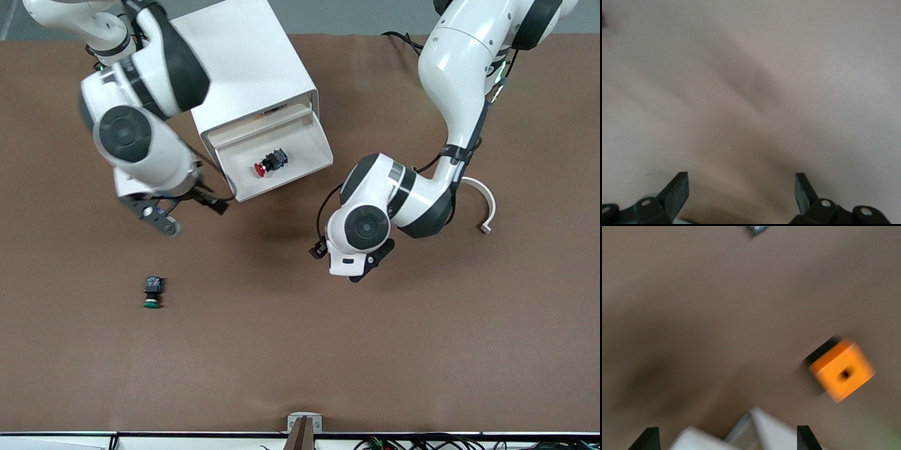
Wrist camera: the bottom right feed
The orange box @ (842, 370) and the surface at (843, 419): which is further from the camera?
surface at (843, 419)
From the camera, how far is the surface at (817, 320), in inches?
17.4
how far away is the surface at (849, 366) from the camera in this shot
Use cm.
40.7
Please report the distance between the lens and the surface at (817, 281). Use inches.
16.7
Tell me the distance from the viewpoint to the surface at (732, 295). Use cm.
40.6
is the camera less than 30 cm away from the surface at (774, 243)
no
